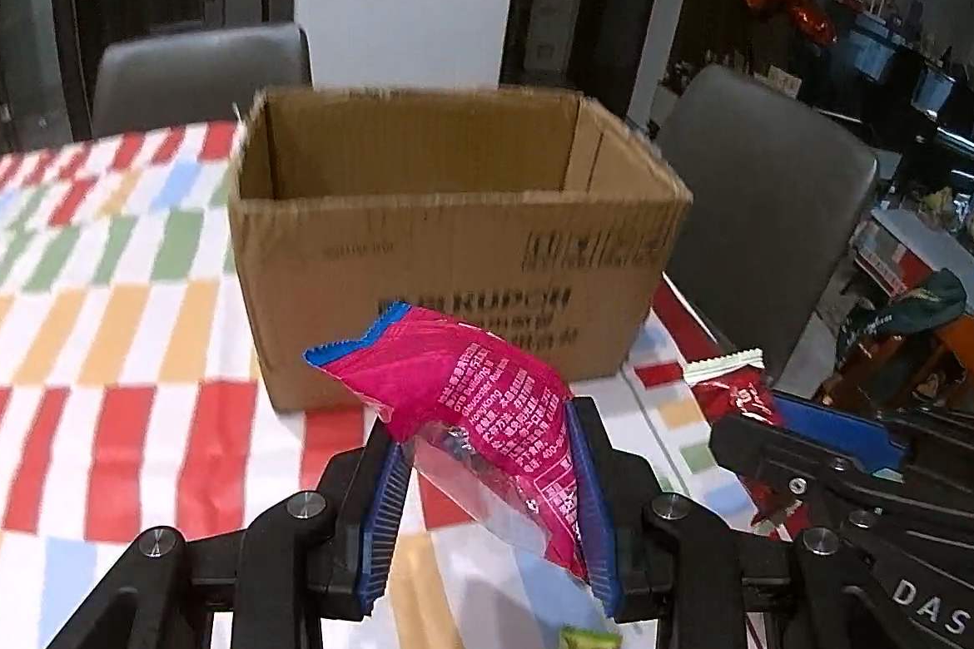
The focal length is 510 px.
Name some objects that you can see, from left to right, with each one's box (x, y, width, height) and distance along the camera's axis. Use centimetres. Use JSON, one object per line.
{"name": "gray chair", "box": [92, 22, 219, 115], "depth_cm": 62.9}
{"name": "cardboard box", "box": [229, 89, 462, 320], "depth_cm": 23.3}
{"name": "gray chair", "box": [658, 67, 219, 312], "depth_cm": 64.5}

